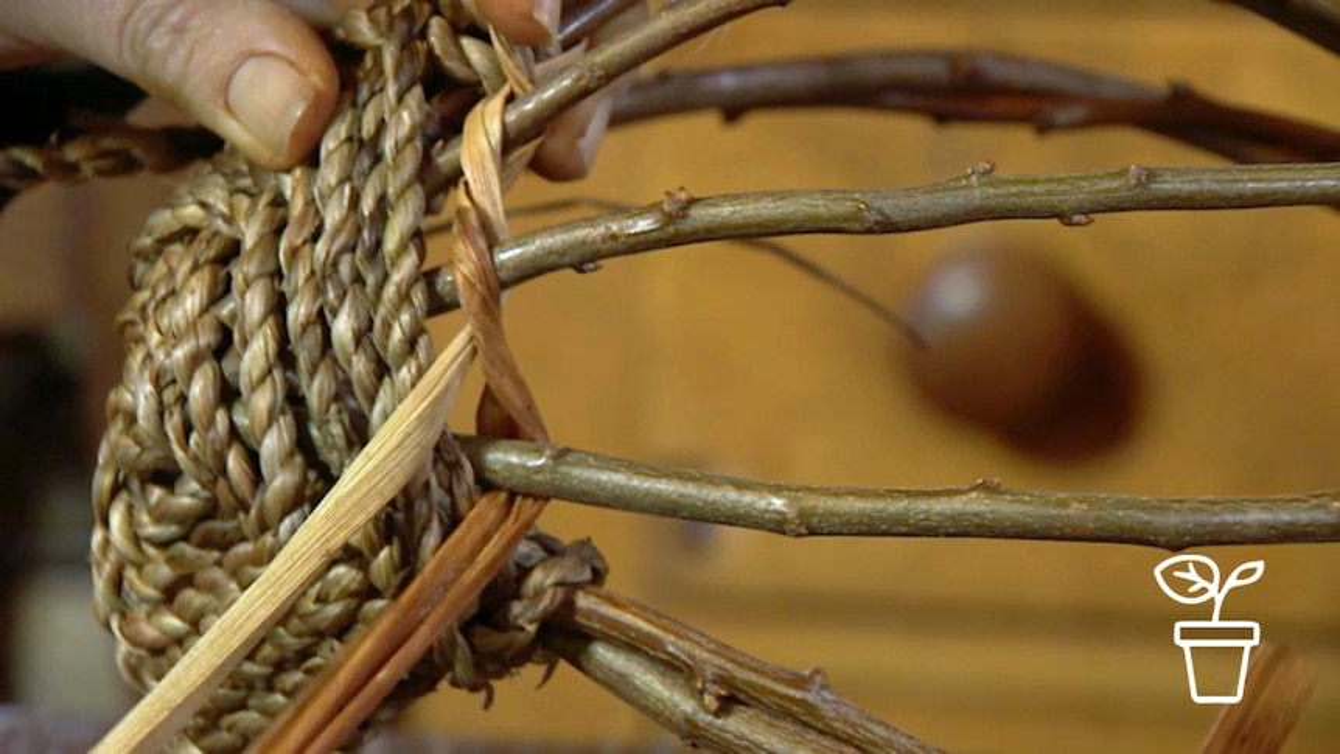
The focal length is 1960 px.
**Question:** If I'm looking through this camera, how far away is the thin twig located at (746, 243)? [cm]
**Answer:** ~28.9 centimeters

